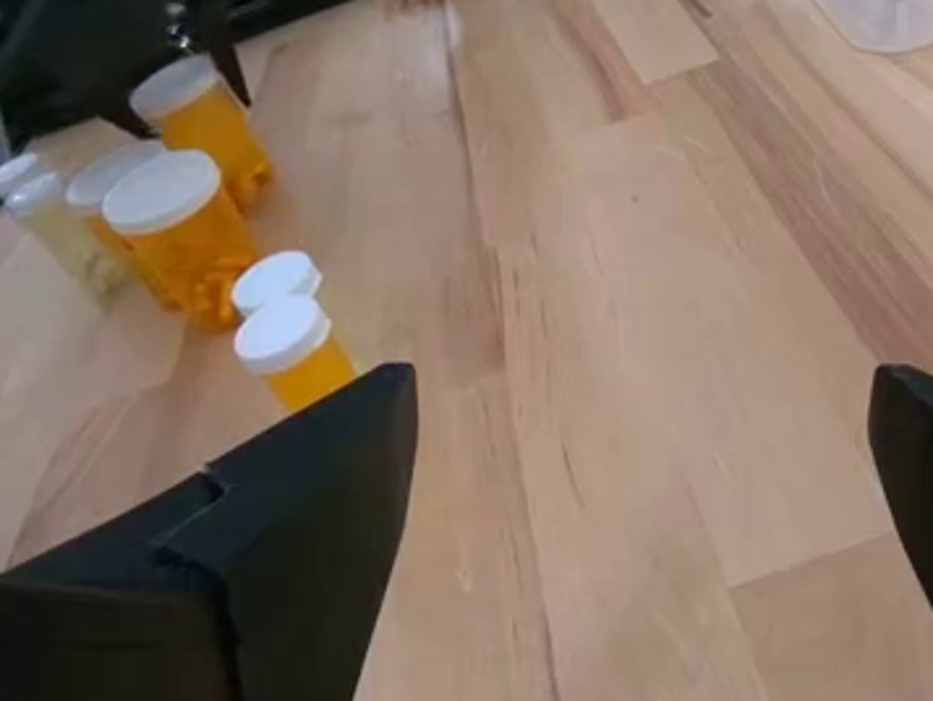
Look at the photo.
Operator: Reading the image from its top edge downward, does the small bottle at <294, 354> come before the round white cap at <171, 184>? Answer in JSON.
Robot: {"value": "no"}
Operator: Is the round white cap at <171, 184> lost if only the right half of the frame is kept? Answer in JSON.
Robot: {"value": "yes"}
Operator: Where would you grab the small bottle at <294, 354>, its right or left side, to pull it out toward the nearest side edge of the image? Answer in JSON.
Robot: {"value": "left"}
Operator: To lose sight of the small bottle at <294, 354> as quickly as possible by panning, which way should the camera go, left or right? Answer in JSON.
Robot: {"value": "right"}
Operator: If only the right half of the picture were blacked out, would the round white cap at <171, 184> be mostly blacked out too? Answer in JSON.
Robot: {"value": "no"}
